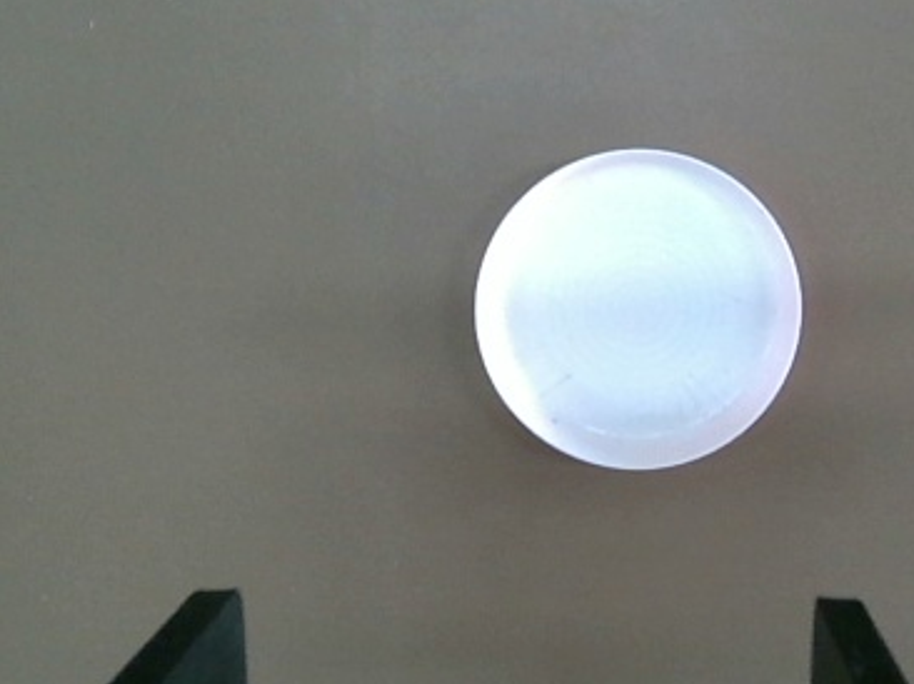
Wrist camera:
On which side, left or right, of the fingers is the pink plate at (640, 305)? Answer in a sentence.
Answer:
Measured against the claw, the pink plate at (640, 305) lies right.
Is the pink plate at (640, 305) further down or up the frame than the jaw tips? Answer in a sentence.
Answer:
In the frame, the pink plate at (640, 305) appears further up.
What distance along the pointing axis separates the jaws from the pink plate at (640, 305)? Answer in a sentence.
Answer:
The along-axis distance from the fingertips to the pink plate at (640, 305) works out to 39.6 centimetres.
